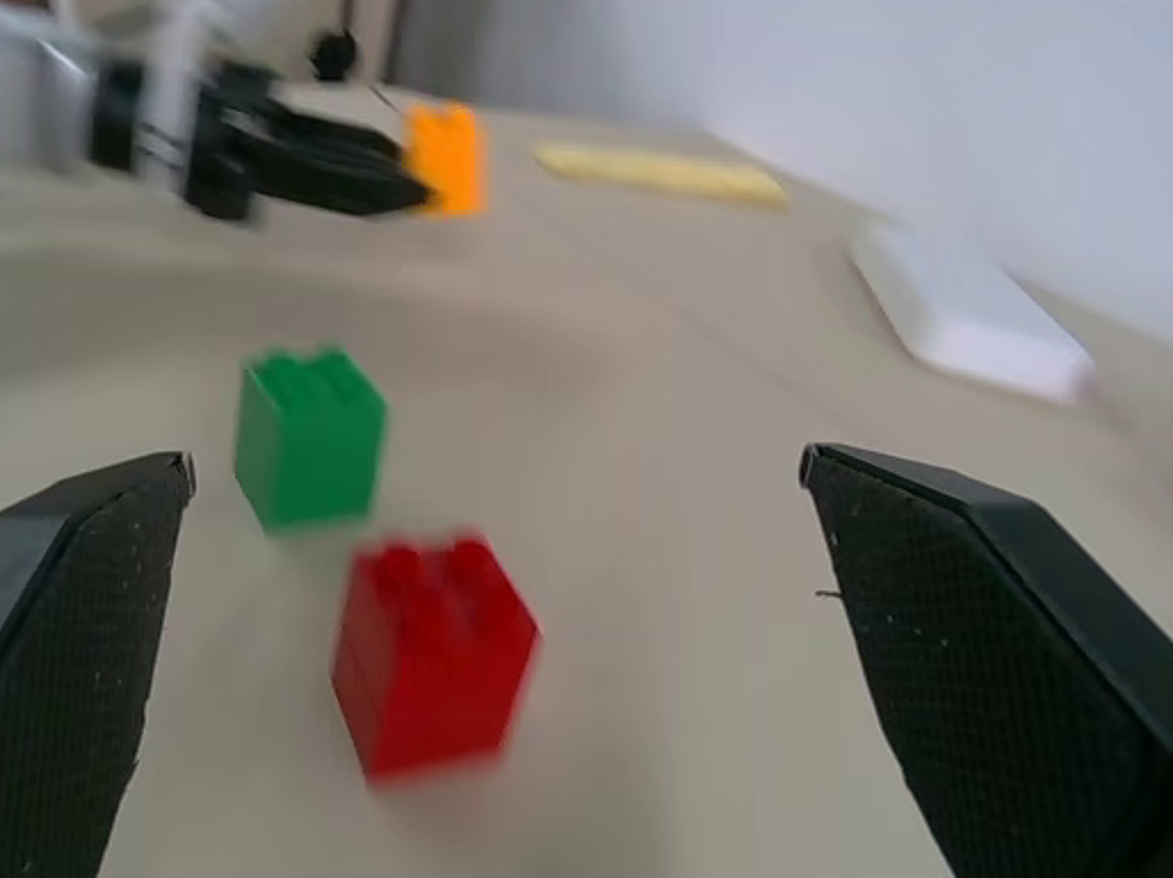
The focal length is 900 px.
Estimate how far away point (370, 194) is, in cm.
36.4
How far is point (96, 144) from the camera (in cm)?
35.2
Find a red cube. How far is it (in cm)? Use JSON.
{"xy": [432, 651], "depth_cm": 17.1}
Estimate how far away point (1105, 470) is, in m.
0.40
